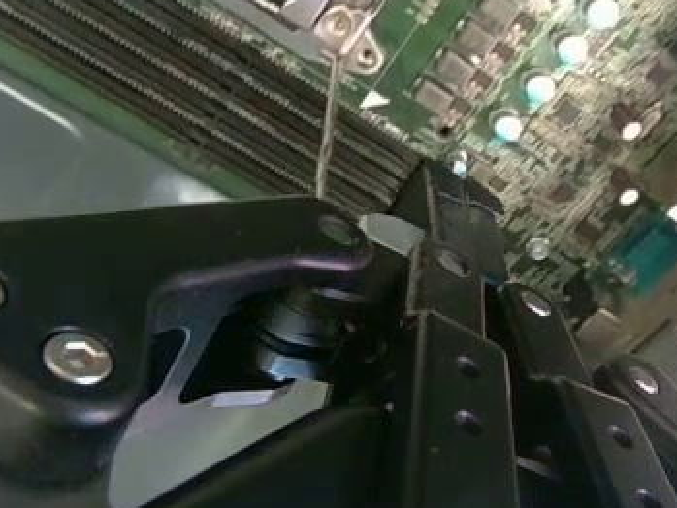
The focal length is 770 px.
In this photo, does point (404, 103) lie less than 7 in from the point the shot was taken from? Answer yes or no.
No
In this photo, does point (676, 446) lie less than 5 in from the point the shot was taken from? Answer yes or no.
Yes
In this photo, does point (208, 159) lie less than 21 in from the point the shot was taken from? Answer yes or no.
Yes
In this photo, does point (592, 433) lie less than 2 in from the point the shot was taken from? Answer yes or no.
No
